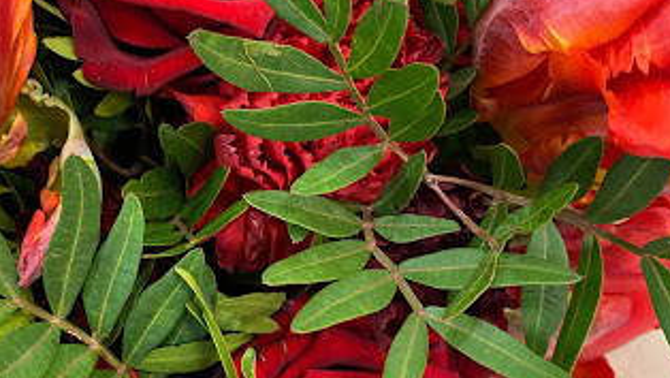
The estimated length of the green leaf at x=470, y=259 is four centimetres.
